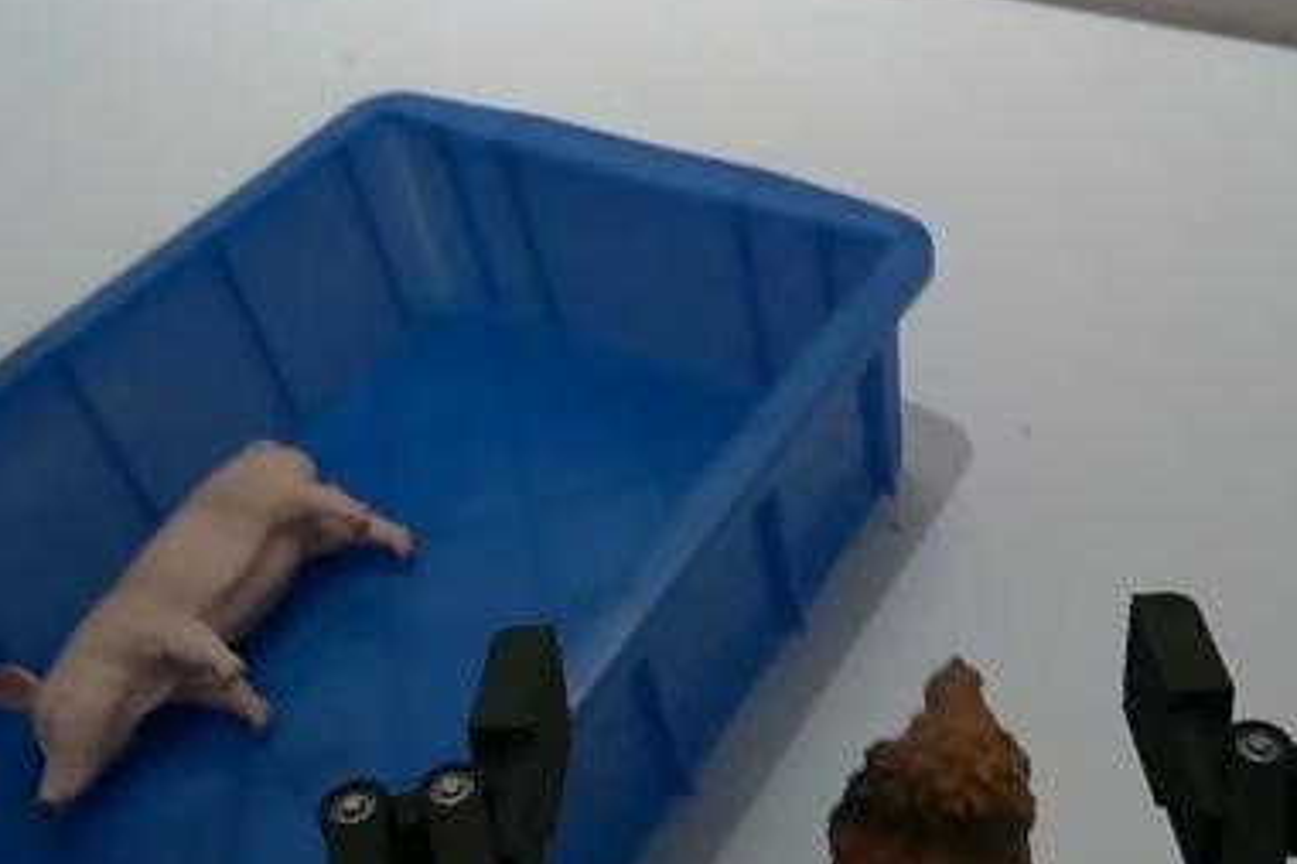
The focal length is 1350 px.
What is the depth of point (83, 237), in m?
0.472
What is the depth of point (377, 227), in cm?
38.2
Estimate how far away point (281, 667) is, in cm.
31.6
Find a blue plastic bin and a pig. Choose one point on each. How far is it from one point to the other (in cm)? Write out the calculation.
Blue plastic bin: at (595, 356), depth ≈ 38.8 cm
Pig: at (155, 643), depth ≈ 29.1 cm
Gap across the image ≈ 10.0 cm
Depth gap = 38.8 − 29.1 = 9.7 cm
Straight-line distance = √(gap across the image² + depth gap²) = √(10.0² + 9.7²) = 13.9 cm
